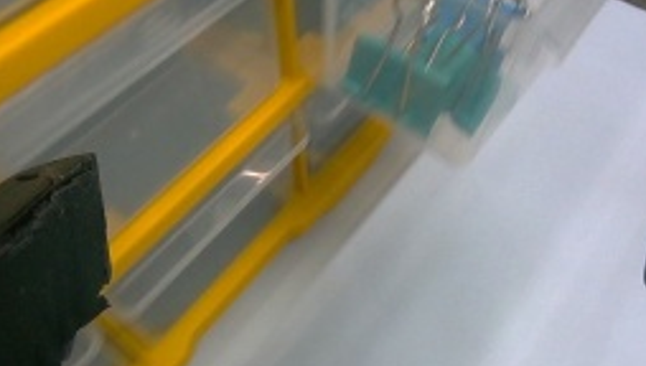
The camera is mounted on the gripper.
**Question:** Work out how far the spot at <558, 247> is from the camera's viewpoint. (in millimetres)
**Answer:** 330

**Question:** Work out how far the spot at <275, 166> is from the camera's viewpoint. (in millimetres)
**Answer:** 249

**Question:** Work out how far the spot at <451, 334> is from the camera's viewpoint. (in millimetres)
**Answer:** 303

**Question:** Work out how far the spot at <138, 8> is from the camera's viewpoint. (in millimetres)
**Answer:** 145

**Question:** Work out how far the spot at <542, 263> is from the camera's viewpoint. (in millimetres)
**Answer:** 325

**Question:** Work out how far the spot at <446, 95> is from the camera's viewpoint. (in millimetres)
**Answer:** 204

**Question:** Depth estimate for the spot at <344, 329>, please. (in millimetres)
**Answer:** 305

